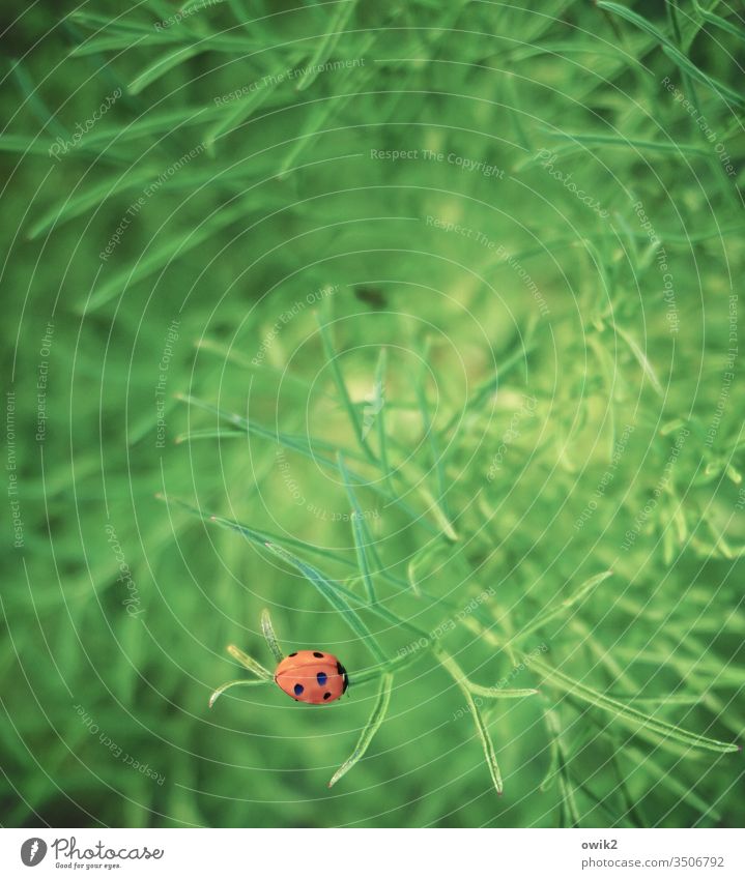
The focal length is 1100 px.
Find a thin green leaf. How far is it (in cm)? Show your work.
Location: (343, 387)
Opposite edges: (316, 312), (373, 463)
Apparent span = sqrt((373 - 316)^2 + (463 - 312)^2) = 161 px
Physical span ≈ 1.5 cm
Depth = focal length * physical span / apparent span = 1100 * 1.5 / 161 = 10.2 cm
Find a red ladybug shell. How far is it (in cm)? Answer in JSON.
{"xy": [312, 677], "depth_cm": 10.7}
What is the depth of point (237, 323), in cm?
11.2
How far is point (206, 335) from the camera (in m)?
0.11
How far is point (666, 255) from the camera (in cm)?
11.2
